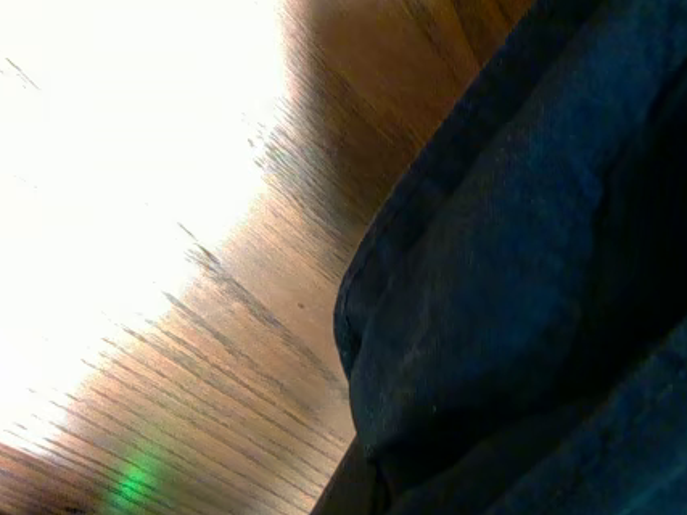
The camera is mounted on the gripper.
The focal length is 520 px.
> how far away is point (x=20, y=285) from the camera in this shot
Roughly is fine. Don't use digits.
fourteen centimetres
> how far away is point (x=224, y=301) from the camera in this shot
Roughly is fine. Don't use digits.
fourteen centimetres
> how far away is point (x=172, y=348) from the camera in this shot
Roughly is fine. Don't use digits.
fifteen centimetres
